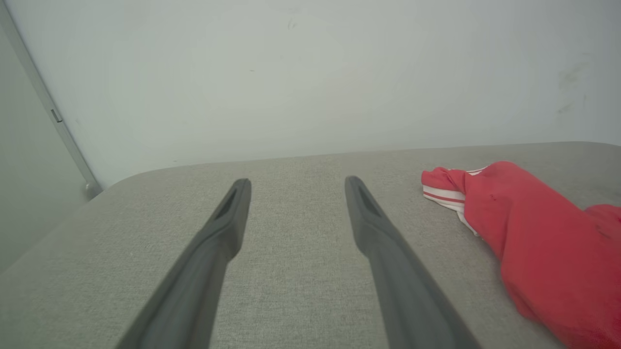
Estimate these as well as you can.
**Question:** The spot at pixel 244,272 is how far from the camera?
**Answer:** approximately 24.0cm

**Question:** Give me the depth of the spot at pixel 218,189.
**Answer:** approximately 38.5cm

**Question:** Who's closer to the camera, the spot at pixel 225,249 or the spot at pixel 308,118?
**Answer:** the spot at pixel 225,249

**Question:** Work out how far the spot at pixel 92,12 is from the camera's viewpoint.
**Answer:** approximately 51.4cm

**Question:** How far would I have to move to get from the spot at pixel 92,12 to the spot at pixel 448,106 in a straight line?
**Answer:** approximately 90.3cm

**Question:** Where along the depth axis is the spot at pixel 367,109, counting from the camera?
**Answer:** approximately 62.9cm

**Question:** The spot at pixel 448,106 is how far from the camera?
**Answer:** approximately 62.9cm

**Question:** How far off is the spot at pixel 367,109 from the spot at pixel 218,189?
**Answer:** approximately 43.1cm

